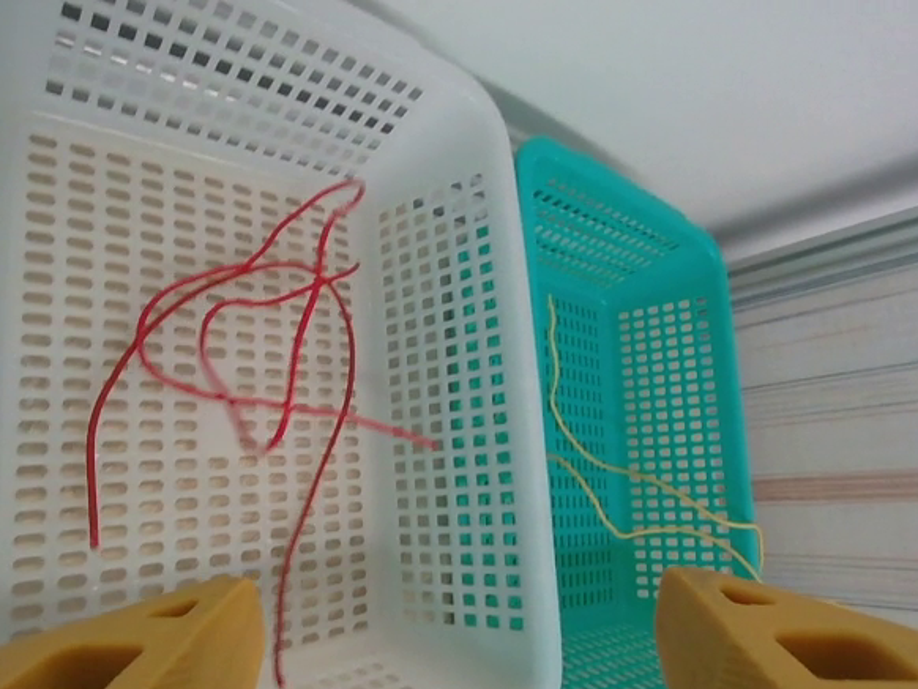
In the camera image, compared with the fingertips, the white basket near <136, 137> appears higher.
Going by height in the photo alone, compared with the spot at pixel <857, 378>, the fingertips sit lower.
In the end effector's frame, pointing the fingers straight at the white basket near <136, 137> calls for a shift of 16.1 cm to the left and 4.4 cm up.
